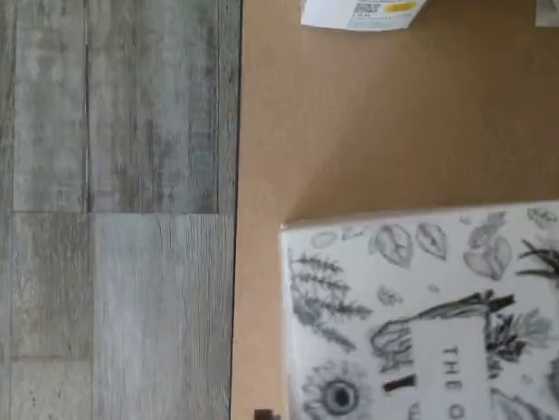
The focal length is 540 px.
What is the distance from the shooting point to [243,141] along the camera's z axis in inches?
11.72

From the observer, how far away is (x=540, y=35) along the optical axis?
299mm

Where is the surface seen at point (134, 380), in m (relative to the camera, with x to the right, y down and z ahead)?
(-0.097, 0.113, 0.364)

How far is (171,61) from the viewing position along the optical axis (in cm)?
37.0

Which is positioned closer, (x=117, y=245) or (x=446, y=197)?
(x=446, y=197)

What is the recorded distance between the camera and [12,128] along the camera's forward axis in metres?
0.366

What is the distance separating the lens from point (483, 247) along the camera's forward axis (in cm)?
11.2

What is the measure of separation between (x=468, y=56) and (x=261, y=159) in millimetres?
125

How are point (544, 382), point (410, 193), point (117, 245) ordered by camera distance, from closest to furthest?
1. point (544, 382)
2. point (410, 193)
3. point (117, 245)

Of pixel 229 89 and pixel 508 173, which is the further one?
pixel 229 89

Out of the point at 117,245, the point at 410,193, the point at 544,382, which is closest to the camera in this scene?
the point at 544,382

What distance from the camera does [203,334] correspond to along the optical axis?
367 millimetres

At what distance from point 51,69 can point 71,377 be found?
20.5 centimetres

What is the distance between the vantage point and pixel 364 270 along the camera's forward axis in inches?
4.45

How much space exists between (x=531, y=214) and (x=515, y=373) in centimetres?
3.2

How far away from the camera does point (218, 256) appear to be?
1.207 ft

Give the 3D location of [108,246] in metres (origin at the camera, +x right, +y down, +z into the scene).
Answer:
(-0.114, 0.024, 0.366)

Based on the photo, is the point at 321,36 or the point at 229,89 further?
the point at 229,89

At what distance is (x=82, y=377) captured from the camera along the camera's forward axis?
363 millimetres

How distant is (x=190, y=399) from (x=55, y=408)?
0.088 m

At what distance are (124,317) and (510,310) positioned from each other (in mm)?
300

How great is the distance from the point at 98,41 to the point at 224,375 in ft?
0.783

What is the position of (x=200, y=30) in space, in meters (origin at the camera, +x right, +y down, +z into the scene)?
(-0.053, -0.121, 0.371)
